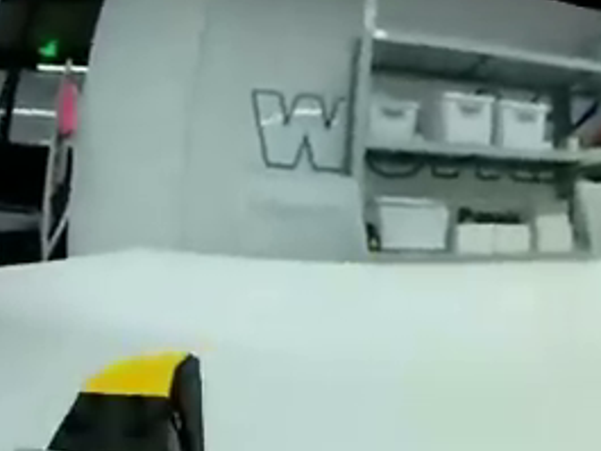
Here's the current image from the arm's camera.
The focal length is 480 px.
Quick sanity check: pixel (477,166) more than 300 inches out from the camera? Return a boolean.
False

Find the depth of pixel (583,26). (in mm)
Looks like 3221 millimetres.

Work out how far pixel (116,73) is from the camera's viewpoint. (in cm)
It's 276.2 centimetres away.

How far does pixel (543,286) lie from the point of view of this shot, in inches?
28.7 inches.

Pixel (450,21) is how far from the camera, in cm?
I'd say 310.7 centimetres.

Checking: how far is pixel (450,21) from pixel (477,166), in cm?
Close to 109.9 centimetres.

